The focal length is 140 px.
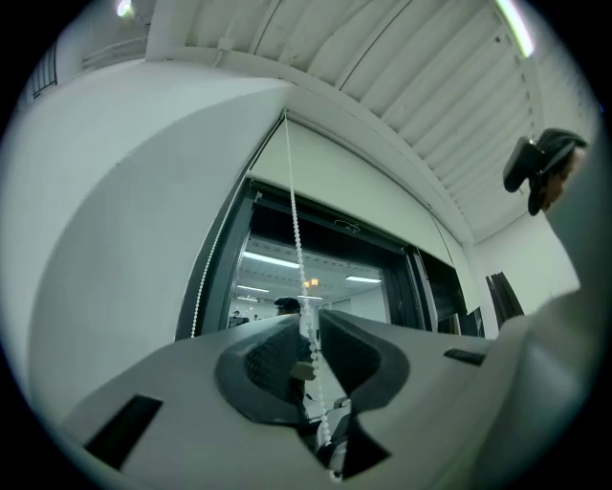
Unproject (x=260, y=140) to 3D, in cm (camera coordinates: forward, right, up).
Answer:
(43.9, -16.7, 36.2)

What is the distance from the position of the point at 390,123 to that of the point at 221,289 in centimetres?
150.5

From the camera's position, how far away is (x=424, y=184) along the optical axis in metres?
1.097

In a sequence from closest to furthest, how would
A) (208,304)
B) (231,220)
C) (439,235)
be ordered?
(208,304)
(231,220)
(439,235)

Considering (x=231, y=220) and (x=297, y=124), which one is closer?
(x=231, y=220)

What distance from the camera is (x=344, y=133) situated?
2.577 feet

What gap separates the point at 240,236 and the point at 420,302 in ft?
2.664

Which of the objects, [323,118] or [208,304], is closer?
[208,304]

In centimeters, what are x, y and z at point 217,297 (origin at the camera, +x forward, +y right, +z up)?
(25.4, -18.2, -11.2)

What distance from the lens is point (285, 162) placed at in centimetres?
46.9

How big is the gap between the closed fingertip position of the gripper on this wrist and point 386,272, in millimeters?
770

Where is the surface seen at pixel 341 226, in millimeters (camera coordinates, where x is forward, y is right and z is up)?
(540, 131, 59)

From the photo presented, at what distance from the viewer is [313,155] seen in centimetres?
59.2

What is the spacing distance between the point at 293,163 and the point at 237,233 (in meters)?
0.334

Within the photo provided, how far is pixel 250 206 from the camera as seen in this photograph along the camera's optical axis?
1.271 ft

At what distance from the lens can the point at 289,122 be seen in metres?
0.682

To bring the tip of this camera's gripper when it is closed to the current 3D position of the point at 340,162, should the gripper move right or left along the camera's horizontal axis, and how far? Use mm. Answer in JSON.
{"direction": "right", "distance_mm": 168}

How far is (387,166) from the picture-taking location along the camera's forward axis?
3.097 ft

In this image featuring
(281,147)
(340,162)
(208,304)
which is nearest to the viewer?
(208,304)

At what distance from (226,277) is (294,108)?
943mm

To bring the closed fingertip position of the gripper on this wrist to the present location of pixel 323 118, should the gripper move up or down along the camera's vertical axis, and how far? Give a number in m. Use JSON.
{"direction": "up", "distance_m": 0.808}

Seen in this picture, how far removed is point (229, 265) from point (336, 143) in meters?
0.930

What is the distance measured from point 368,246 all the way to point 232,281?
1.800 feet

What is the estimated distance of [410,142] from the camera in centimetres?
99.0

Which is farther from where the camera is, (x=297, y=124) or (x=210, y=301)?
(x=297, y=124)

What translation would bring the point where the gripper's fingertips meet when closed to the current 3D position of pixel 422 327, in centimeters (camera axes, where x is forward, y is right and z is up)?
(40.0, 52.8, -34.9)

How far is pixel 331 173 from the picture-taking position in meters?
0.581
